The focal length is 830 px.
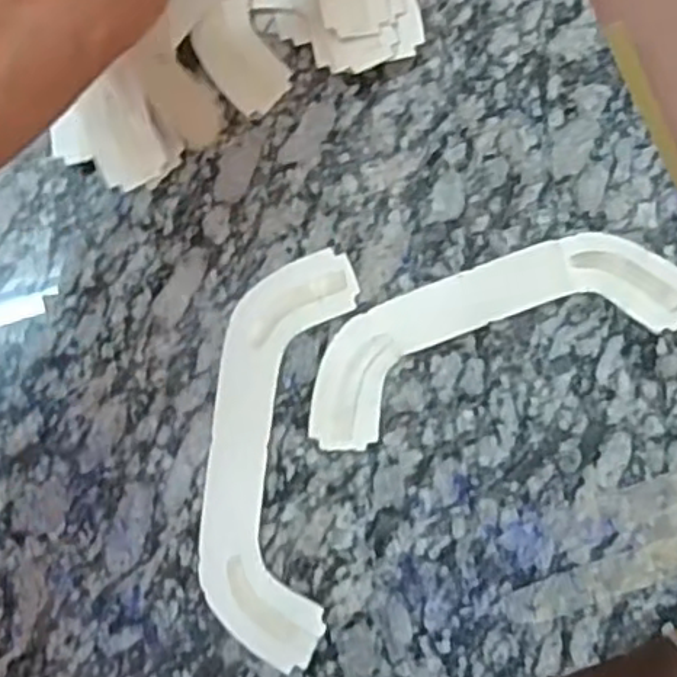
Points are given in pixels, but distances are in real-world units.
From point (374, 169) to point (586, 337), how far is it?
0.378ft

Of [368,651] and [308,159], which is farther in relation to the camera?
[308,159]

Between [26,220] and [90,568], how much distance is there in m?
0.151

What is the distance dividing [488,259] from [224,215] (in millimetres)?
115

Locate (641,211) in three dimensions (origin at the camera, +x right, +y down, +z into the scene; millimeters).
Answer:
(129, -54, 361)

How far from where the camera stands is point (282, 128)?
0.367 metres

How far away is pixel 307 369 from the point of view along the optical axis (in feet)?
1.144

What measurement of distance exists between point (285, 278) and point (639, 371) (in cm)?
15.2

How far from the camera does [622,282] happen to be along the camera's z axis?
0.351m

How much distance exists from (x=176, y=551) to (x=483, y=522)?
0.125m

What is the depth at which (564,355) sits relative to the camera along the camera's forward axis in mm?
351

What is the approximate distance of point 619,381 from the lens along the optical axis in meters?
0.349

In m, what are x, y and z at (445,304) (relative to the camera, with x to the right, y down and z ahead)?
(0.045, -0.014, 0.351)

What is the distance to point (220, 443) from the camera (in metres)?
0.342

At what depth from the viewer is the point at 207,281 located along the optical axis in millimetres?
355

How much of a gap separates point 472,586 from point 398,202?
0.532 ft

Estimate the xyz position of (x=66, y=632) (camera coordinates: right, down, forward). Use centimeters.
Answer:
(-10.9, 11.8, 33.0)

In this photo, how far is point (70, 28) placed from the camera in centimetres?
24.7

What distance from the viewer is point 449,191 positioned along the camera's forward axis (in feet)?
1.189
